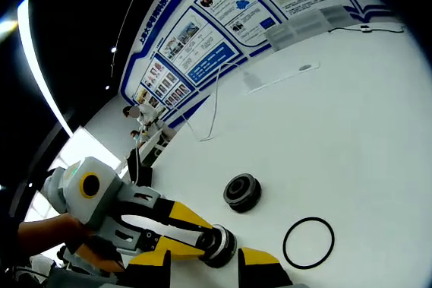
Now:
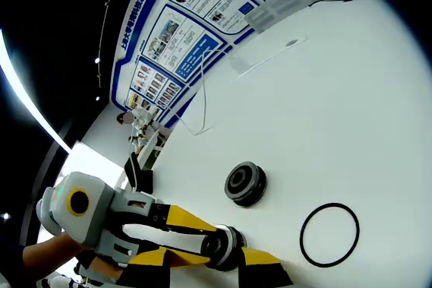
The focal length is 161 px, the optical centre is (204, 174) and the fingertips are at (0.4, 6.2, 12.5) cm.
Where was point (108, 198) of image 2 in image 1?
[116, 187]
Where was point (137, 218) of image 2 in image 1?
[141, 209]
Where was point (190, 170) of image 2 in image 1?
[191, 173]
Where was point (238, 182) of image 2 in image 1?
[236, 190]
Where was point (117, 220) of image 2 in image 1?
[121, 209]
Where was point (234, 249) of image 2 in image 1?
[226, 247]
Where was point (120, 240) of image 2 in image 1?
[122, 227]
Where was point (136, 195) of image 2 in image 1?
[142, 189]
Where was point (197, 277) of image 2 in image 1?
[186, 270]
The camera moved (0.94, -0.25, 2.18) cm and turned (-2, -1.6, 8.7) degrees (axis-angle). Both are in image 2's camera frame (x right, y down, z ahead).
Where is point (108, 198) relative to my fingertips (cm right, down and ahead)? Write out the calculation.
Same point in image 1: (116, 187)
Lens distortion: too large to triangulate
Depth by eye ≈ 15.1 cm
Right of the camera ≈ -10.4 cm
Down from the camera ≈ 2.6 cm
From the fingertips = (right, down, depth) - fingertips = (-10.4, 2.6, 15.1) - (0.4, 6.2, 12.5) = (-10.8, -3.6, 2.6) cm
Would the fingertips close on that exact spot? no
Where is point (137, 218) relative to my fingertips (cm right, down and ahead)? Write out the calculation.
Same point in image 1: (141, 209)
Lens distortion: too large to triangulate
Depth by eye ≈ 15.3 cm
Right of the camera ≈ -7.0 cm
Down from the camera ≈ 4.5 cm
From the fingertips = (right, down, depth) - fingertips = (-7.0, 4.5, 15.3) - (0.4, 6.2, 12.5) = (-7.4, -1.7, 2.8) cm
Would the fingertips close on that exact spot? no
